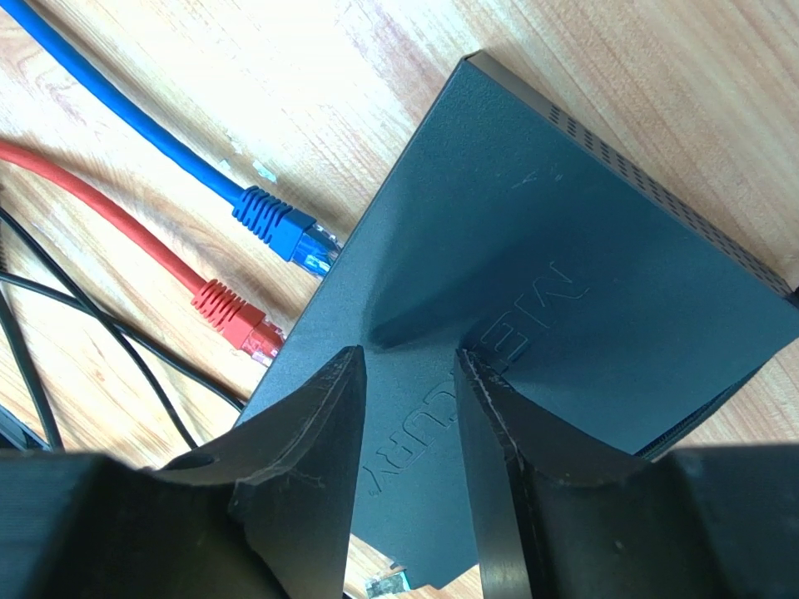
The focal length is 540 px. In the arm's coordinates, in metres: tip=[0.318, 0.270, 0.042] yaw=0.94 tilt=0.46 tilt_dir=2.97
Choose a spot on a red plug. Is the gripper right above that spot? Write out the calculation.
Red plug: at (234, 317)
Where the gripper would land: (418, 352)
Offset right in the picture ≈ -0.065 m
Offset up in the picture ≈ -0.002 m
Picture right, in the arm's axes = (cos(yaw), sin(yaw)) = (cos(0.94), sin(0.94)) = (0.590, 0.808)
Picture up, in the arm's axes = (-sin(yaw), cos(yaw)) = (-0.808, 0.590)
Move = offset right · picture right + offset up · picture up = -0.065 · (0.590, 0.808) + (-0.002) · (-0.808, 0.590) = (-0.037, -0.054) m
Target = tip + move = (0.318, 0.270) + (-0.037, -0.054) = (0.281, 0.216) m
Distance to move = √((-0.037)² + (-0.054)²) = 0.065 m
Lined up (within 0.02 m)? 0.065 ≥ 0.02, so no
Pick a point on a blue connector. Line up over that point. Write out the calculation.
Blue connector: at (285, 227)
Where the gripper would land: (418, 352)
Offset right in the picture ≈ -0.042 m
Offset up in the picture ≈ 0.032 m
Picture right, in the arm's axes = (cos(yaw), sin(yaw)) = (cos(0.94), sin(0.94)) = (0.590, 0.808)
Picture up, in the arm's axes = (-sin(yaw), cos(yaw)) = (-0.808, 0.590)
Move = offset right · picture right + offset up · picture up = -0.042 · (0.590, 0.808) + 0.032 · (-0.808, 0.590) = (-0.051, -0.015) m
Target = tip + move = (0.318, 0.270) + (-0.051, -0.015) = (0.267, 0.255) m
Distance to move = √((-0.051)² + (-0.015)²) = 0.053 m
Already lined up (within 0.02 m)? 0.053 ≥ 0.02, so no
